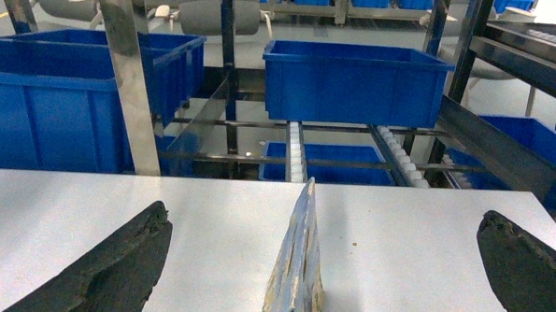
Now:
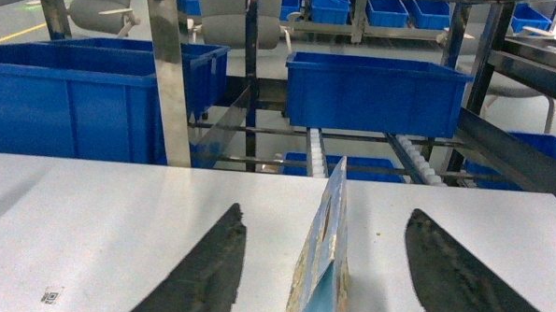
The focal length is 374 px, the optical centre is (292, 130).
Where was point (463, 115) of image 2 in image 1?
[445, 103]
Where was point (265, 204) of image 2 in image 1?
[238, 214]
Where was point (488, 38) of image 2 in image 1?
[470, 22]
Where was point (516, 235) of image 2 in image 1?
hidden
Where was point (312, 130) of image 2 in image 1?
[292, 124]
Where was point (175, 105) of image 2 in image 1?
[138, 112]
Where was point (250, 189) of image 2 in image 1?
[224, 198]
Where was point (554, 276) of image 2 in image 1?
hidden
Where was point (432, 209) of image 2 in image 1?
[409, 214]
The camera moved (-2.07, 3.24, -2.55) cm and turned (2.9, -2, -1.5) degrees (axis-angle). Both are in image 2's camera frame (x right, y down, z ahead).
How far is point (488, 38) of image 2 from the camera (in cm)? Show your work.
Match in image 1: (470, 22)
Lens distortion: small
Without the rotation = (470, 22) rotated by (-2.9, 2, 1.5) degrees = (486, 45)
Shift in y = 45 - 38 = 7 px, too small to triangulate
Depth ~ 109.1 cm
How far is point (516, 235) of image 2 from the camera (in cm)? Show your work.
Match in image 1: hidden, so can't triangulate
Depth ~ 48.4 cm
